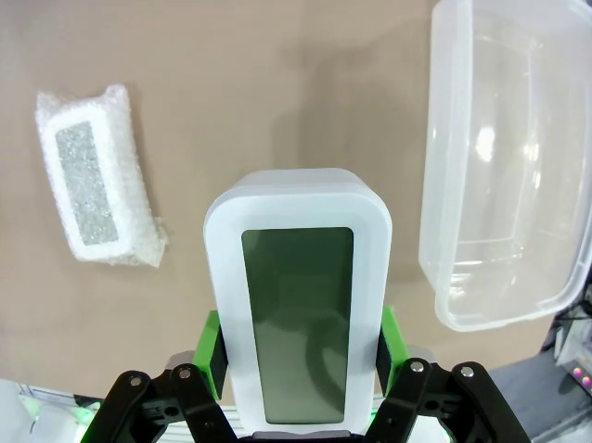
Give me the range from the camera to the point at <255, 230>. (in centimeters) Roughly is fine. 11 centimeters
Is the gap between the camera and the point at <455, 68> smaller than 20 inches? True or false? true
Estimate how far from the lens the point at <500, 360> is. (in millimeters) 440 millimeters
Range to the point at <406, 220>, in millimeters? 346 millimeters
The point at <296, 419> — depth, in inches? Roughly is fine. 5 inches
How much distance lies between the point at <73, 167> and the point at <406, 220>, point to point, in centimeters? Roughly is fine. 33 centimeters
